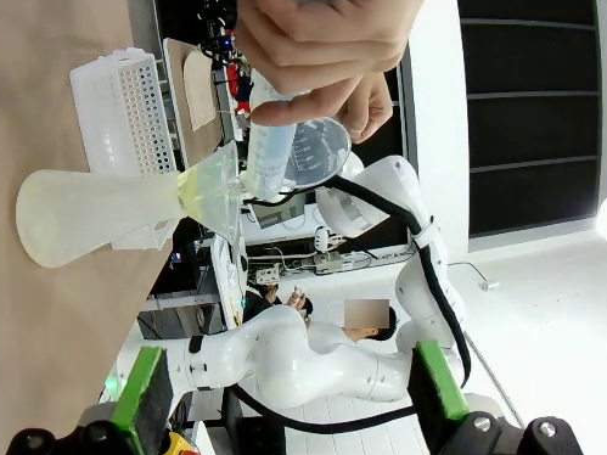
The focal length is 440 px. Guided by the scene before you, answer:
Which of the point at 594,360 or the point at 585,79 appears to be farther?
the point at 585,79

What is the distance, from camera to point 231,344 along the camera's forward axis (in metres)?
0.85

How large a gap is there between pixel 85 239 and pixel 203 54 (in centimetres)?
221.8

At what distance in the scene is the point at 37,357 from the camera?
14.35 inches

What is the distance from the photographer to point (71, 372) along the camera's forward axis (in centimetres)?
42.2

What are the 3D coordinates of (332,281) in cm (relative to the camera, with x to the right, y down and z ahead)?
(34.3, 63.4, 512.2)

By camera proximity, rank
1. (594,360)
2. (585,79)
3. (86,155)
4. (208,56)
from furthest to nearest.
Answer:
(585,79), (594,360), (208,56), (86,155)

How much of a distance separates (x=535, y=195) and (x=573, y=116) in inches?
43.39

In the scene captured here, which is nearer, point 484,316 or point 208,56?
point 208,56

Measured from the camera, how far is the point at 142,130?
2.184ft

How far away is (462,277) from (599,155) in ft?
8.28

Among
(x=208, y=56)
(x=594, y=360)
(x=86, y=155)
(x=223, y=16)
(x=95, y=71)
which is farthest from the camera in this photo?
(x=223, y=16)

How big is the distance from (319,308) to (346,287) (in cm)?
46.5

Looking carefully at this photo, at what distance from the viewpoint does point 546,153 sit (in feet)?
15.42

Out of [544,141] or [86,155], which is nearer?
[86,155]

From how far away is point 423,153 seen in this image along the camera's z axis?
15.207 feet

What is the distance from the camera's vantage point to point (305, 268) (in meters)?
5.36

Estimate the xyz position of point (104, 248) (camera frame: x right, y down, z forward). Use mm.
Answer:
(-282, 30, 580)

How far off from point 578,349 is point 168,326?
3474 mm

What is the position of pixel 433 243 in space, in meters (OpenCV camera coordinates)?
(0.209, 0.026, 0.685)

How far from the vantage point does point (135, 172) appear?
561mm

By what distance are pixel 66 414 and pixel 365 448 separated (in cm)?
296.2

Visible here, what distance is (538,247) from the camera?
191.58 inches
